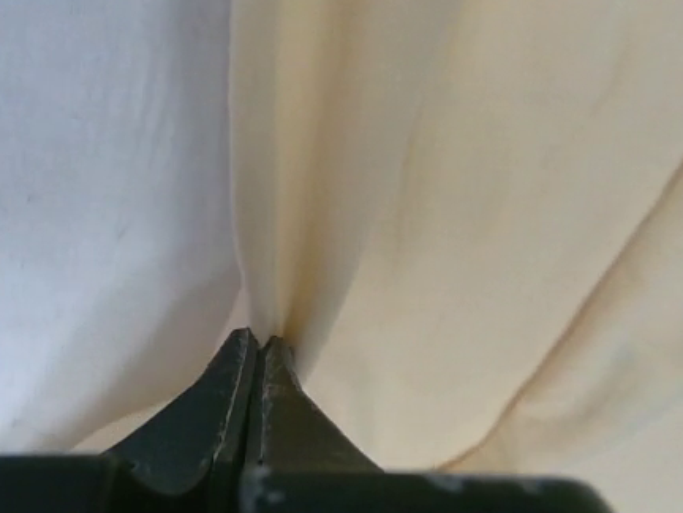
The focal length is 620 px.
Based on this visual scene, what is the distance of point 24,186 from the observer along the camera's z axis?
15.4 centimetres

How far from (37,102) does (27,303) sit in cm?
6.4

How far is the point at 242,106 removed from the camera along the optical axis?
149 mm

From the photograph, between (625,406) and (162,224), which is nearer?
(162,224)

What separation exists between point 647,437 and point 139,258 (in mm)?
190

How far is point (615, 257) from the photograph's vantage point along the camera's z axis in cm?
18.7

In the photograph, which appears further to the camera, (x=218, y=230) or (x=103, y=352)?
(x=103, y=352)

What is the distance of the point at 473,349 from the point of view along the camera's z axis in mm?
198

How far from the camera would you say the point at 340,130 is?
155 millimetres

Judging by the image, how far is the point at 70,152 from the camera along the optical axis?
151mm

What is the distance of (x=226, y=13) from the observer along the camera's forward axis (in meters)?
0.137

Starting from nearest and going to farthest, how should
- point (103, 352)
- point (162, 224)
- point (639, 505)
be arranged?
point (162, 224), point (103, 352), point (639, 505)

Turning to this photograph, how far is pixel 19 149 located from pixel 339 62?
0.083 m

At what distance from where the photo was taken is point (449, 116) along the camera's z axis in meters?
0.158

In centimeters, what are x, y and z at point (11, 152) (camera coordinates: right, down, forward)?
(-8.3, -2.6, 14.9)

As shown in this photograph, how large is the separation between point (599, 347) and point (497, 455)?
0.055 metres

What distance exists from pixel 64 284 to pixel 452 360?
0.401 ft

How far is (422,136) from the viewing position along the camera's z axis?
0.160 m

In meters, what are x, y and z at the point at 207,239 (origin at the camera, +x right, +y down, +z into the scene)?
(-0.037, -0.004, 0.170)

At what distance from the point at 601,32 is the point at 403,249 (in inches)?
2.81

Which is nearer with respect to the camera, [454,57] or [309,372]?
[454,57]

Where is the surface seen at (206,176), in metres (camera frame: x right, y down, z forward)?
(-0.035, -0.021, 0.159)

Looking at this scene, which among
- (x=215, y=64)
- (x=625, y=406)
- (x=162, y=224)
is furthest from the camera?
(x=625, y=406)
